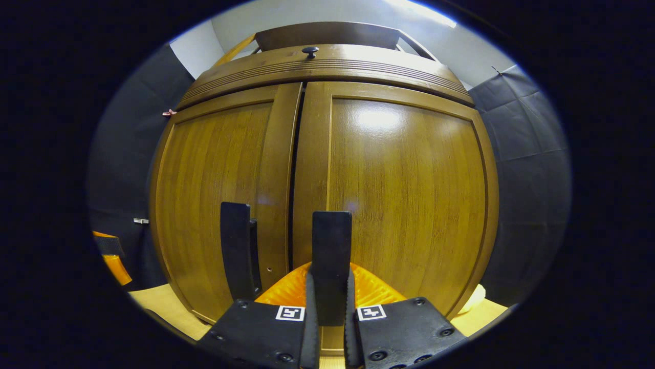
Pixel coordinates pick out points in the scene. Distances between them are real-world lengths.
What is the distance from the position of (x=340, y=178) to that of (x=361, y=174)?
21mm

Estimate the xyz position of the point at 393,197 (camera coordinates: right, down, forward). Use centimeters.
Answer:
(6.2, 0.9, 14.8)

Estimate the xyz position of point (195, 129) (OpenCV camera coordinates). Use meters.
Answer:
(-0.196, -0.099, 0.166)

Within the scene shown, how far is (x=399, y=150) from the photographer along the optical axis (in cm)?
15.3

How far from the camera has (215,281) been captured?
0.143m

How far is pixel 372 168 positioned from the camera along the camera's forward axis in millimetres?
152

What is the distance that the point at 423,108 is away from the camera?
15.7 cm

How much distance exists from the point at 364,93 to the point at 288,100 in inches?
3.59

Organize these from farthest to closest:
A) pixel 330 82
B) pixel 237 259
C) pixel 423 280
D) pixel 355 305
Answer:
1. pixel 330 82
2. pixel 423 280
3. pixel 237 259
4. pixel 355 305

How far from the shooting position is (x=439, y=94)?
0.532 ft

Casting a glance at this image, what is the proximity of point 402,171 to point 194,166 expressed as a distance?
0.249m

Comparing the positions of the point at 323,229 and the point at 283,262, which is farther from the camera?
the point at 283,262

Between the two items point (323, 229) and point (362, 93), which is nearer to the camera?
point (323, 229)

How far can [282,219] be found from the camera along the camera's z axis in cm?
15.2

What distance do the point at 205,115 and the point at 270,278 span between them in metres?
0.265

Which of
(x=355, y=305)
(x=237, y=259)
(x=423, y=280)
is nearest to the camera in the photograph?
(x=355, y=305)

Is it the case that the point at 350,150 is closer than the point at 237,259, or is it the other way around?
the point at 237,259

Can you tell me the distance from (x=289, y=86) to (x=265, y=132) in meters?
0.083

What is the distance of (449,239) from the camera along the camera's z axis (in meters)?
0.138

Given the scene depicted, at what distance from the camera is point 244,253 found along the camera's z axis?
10.9 centimetres

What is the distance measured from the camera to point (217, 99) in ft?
0.560

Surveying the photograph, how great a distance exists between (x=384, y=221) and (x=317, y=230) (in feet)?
0.236

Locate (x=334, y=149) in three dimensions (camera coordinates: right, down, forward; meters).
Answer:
(0.006, -0.043, 0.156)
